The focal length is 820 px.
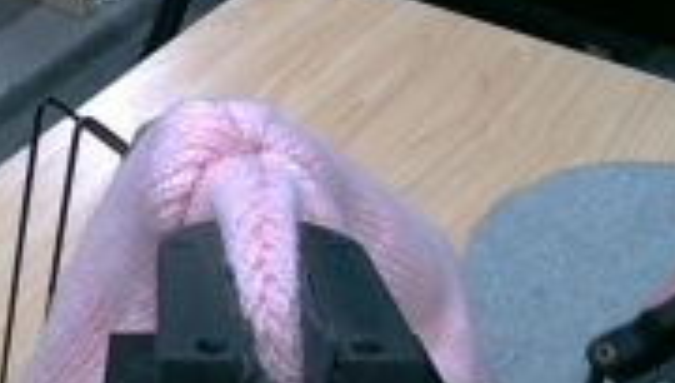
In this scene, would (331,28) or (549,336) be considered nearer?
(549,336)

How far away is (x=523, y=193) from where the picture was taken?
55.0 centimetres

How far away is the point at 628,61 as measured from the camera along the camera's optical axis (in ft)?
5.15

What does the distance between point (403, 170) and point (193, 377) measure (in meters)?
0.50

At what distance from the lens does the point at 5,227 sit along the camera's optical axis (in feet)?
1.77

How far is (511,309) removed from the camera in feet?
1.60

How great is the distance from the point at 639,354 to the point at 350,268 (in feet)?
0.55

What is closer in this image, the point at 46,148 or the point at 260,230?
the point at 260,230

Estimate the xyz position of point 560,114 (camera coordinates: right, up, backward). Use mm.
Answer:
(150, 52, -616)

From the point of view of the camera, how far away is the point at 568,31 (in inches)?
62.73

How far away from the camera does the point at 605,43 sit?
1565 millimetres

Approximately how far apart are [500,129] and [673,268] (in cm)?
15.1

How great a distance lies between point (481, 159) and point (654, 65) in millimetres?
1095

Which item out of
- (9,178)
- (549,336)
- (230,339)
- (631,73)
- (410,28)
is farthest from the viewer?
(410,28)

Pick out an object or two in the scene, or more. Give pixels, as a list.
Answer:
- pink hat (256, 167)

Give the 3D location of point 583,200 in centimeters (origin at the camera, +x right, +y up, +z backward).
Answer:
(14.8, -0.7, -54.7)

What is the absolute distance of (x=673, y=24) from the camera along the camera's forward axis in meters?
1.46

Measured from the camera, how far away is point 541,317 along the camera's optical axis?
1.586ft
